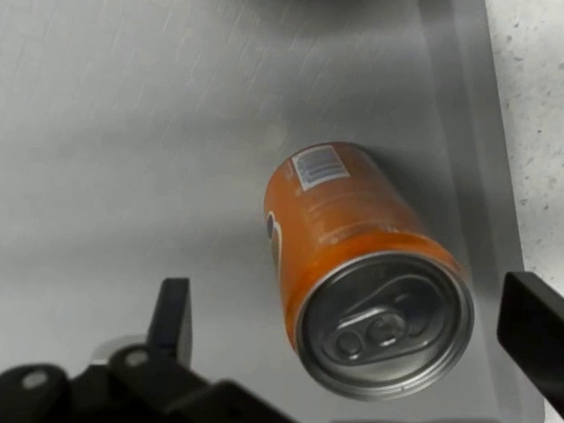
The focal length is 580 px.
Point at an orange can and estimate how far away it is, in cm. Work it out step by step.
Position in the image: (377, 304)
Endpoints: (286, 332), (420, 221)
Span in the image = sqrt((420 - 286)^2 + (332 - 221)^2) = 174 px
Actual span: about 5.5 cm
Depth = focal length * actual span / span in the image = 580 * 5.5 / 174 = 18.3 cm
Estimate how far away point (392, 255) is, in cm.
16.6
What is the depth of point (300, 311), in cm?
17.1
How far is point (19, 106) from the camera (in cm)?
24.3
